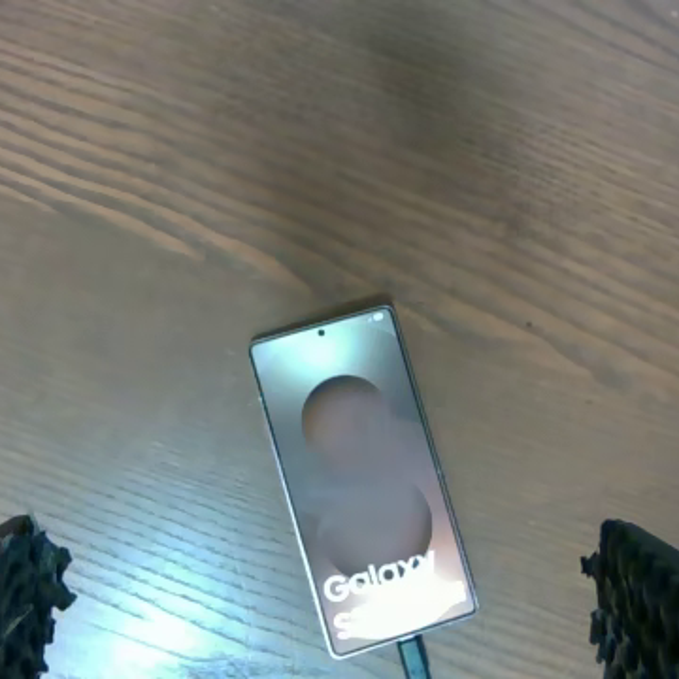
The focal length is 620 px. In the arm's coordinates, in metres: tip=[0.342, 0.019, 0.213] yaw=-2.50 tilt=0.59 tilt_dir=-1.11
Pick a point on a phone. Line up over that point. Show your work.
Phone: at (363, 480)
Spot straight below the gripper: (286, 459)
Offset right in the picture ≈ 0.039 m
Offset up in the picture ≈ -0.010 m
Picture right, in the arm's axes = (cos(yaw), sin(yaw)) = (cos(-2.50), sin(-2.50)) = (-0.801, -0.598)
Picture up, in the arm's axes = (-sin(yaw), cos(yaw)) = (0.598, -0.801)
Move = offset right · picture right + offset up · picture up = 0.039 · (-0.801, -0.598) + (-0.010) · (0.598, -0.801) = (-0.037, -0.015) m
Target = tip + move = (0.342, 0.019) + (-0.037, -0.015) = (0.305, 0.004) m
Distance to move = √((-0.037)² + (-0.015)²) = 0.040 m
Lined up to begin with (within 0.02 m)? 0.040 ≥ 0.02, so no
